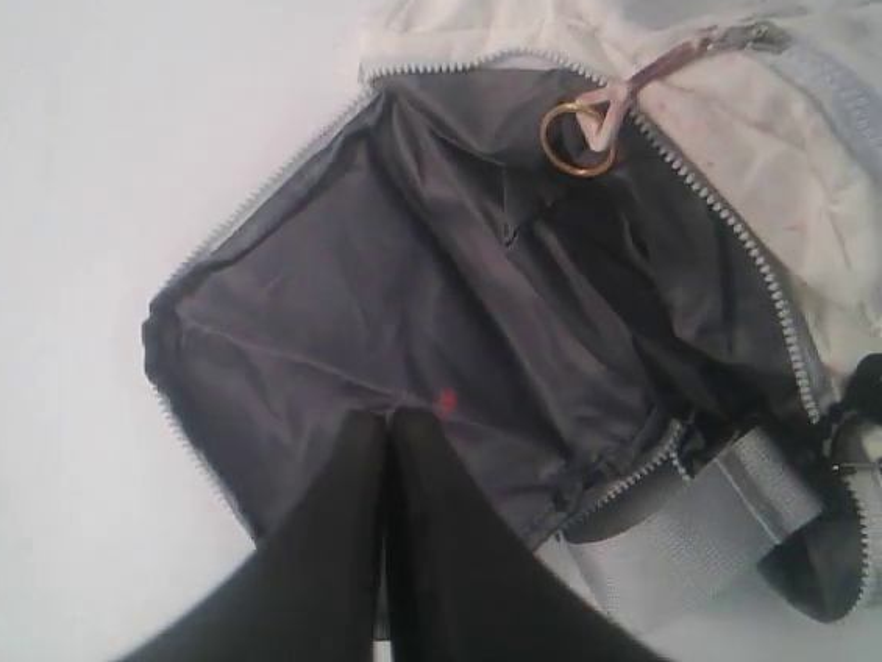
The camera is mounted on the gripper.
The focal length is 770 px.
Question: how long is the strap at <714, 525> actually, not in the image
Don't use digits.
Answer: nine centimetres

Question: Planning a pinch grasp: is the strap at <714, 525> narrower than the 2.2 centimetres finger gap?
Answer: no

